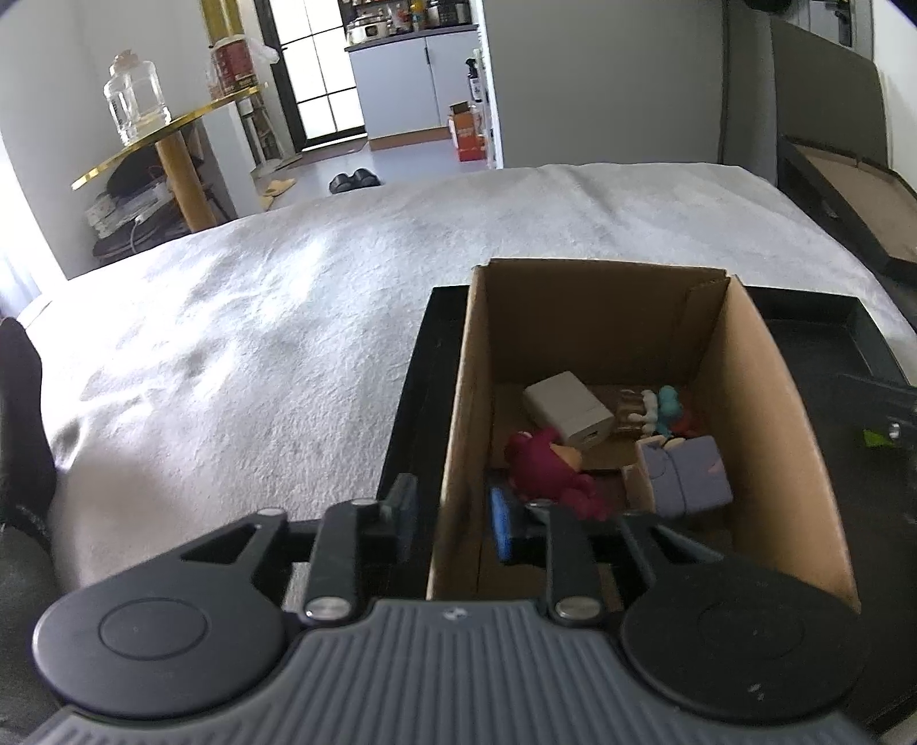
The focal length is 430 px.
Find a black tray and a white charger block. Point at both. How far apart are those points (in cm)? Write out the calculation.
Black tray: pixel (413, 390), depth ≈ 26.9 cm
White charger block: pixel (568, 410), depth ≈ 23.1 cm
Offset across the image ≈ 9.0 cm
Depth offset = 26.9 - 23.1 = 3.8 cm
Straight-line distance = √(offset across the image² + depth offset²) = √(9.0² + 3.8²) = 9.8 cm
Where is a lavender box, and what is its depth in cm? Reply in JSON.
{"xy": [688, 473], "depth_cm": 17.4}
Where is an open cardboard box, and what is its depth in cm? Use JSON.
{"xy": [763, 413], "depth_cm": 16.4}
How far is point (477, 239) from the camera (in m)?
0.47
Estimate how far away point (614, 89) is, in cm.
116.5
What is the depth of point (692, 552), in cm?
7.3
